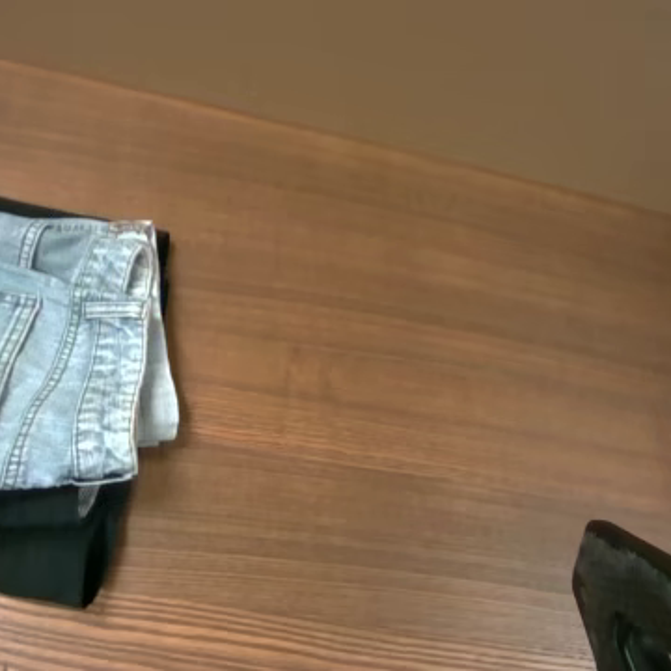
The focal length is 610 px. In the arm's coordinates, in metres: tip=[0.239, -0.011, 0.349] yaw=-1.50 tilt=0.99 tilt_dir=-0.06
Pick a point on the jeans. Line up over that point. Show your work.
Jeans: at (64, 364)
Going straight down, the gripper lands at: (172, 651)
Gap right in the image ~ -0.101 m
Gap up in the image ~ 0.186 m
Image right, in the arm's axes = (cos(yaw), sin(yaw)) = (cos(-1.50), sin(-1.50)) = (0.071, -0.997)
Image up, in the arm's axes = (-sin(yaw), cos(yaw)) = (0.997, 0.071)
Move = gap right * image right + gap up * image up = -0.101 * (0.071, -0.997) + 0.186 * (0.997, 0.071) = (0.178, 0.114) m
New position = tip + move = (0.239, -0.011) + (0.178, 0.114) = (0.417, 0.103) m
Distance to move = sqrt(0.178**2 + 0.114**2) = 0.211 m
Lined up already (within 0.02 m)? 0.211 >= 0.02, so no
